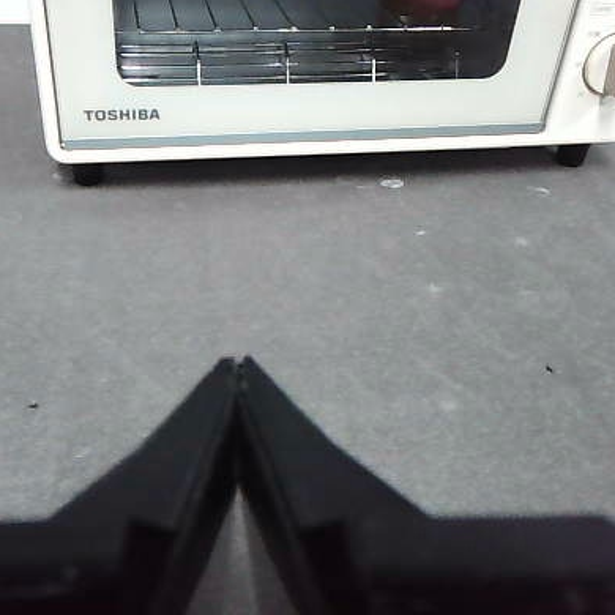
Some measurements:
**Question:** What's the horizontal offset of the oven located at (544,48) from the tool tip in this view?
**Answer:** I'd say 175 millimetres right.

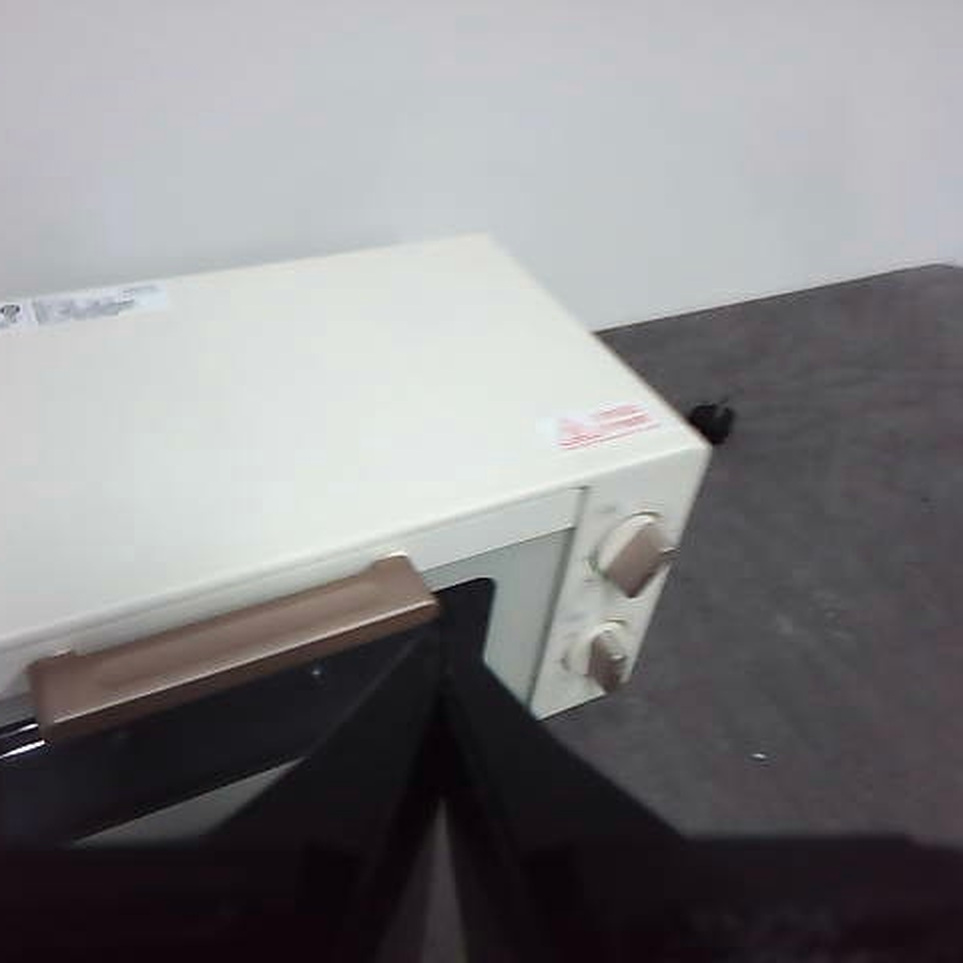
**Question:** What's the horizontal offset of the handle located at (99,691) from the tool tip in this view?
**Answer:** I'd say 107 millimetres left.

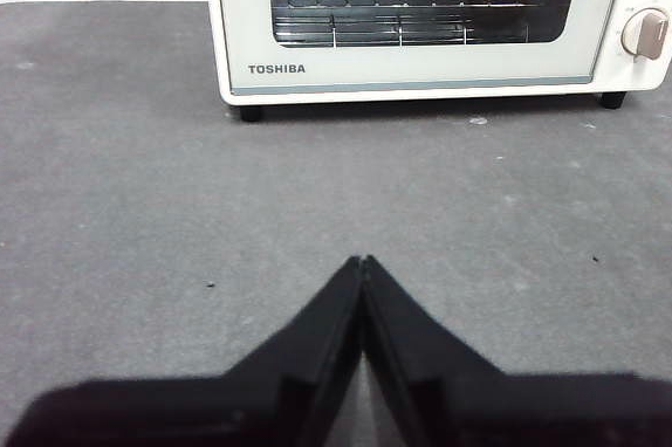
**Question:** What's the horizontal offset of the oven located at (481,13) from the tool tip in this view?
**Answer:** I'd say 88 millimetres right.

